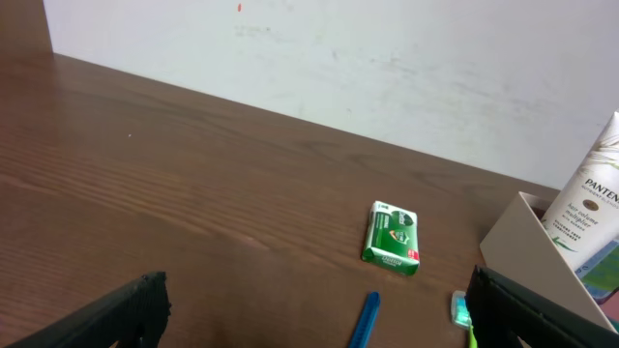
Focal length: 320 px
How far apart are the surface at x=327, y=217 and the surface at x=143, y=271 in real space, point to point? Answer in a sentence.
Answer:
It comes to 20.5 centimetres.
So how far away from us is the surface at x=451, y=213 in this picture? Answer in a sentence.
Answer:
The camera is 46.5 centimetres from the surface at x=451, y=213.
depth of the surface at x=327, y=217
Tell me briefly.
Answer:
Roughly 38.8 centimetres from the viewpoint.
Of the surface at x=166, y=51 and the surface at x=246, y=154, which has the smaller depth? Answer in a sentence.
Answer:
The nearer one is the surface at x=246, y=154.
